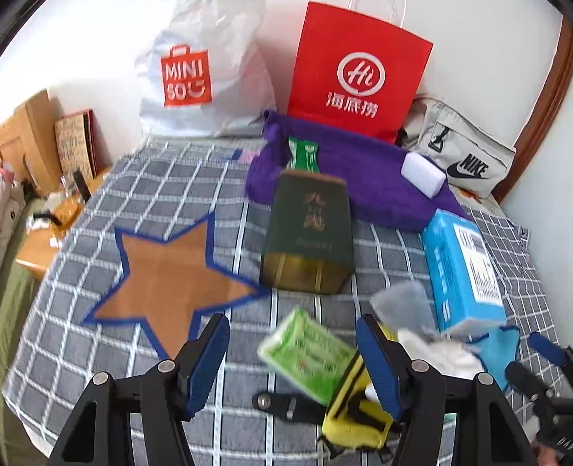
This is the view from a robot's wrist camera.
The yellow pouch located at <356, 416> appears at a camera distance of 13.9cm.
From the viewpoint of this photo, the green packet located at <309, 357> is 16.9cm away.
The range from the camera to the blue box located at <462, 266> is 22.3cm.
From the grey Nike bag located at <462, 156> to the purple towel located at <368, 180> it is 26.2cm.
Of the purple towel located at <368, 180> and the surface at <305, 451>, the one sitting further away is the purple towel located at <368, 180>.
